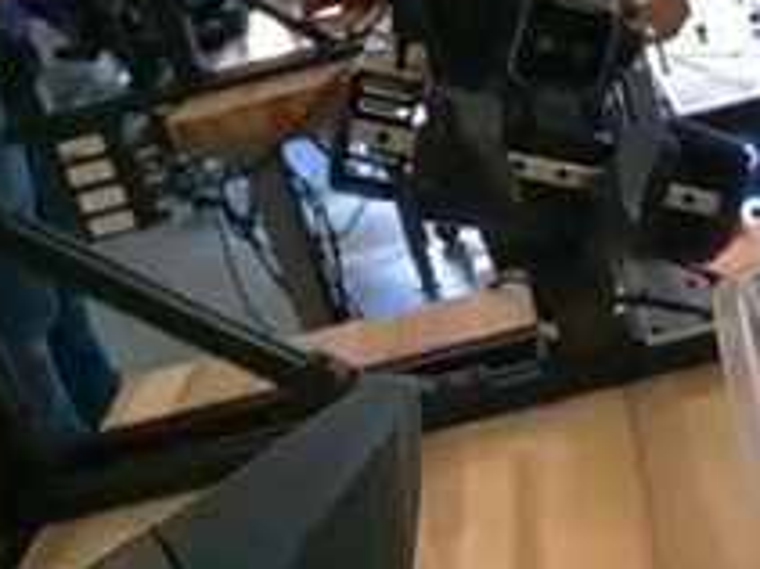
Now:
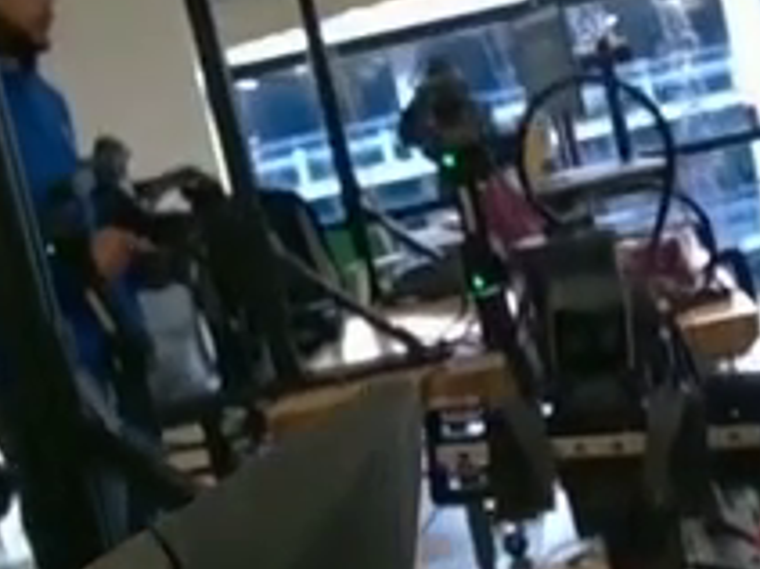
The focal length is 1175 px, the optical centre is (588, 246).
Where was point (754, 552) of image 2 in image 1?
[688, 276]
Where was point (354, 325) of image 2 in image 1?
[258, 19]
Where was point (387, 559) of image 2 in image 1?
on the gripper
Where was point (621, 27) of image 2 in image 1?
out of view
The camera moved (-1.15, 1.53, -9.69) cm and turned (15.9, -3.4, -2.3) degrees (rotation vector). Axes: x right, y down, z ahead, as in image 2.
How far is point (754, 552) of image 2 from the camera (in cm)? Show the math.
In image 1: (688, 276)
Lens distortion: small
Without the rotation = (688, 276) rotated by (-15.9, 3.4, 2.3) degrees = (757, 621)
Shift in y = 621 - 552 = 69 px
Pixels from centre = 621 - 246 = 375 px
Depth = (focal length * move down - pixels from centre * move ahead) / shift = (1175 * 1.53 - 375 * (-9.69)) / 69 = (1797.75 - (-3633.75)) / 69 = 5431.5 / 69 = 78.7 cm
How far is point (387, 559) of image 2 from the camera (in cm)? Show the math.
In image 1: it moves with the camera, so can't triangulate
Depth by eye ≈ 9.1 cm
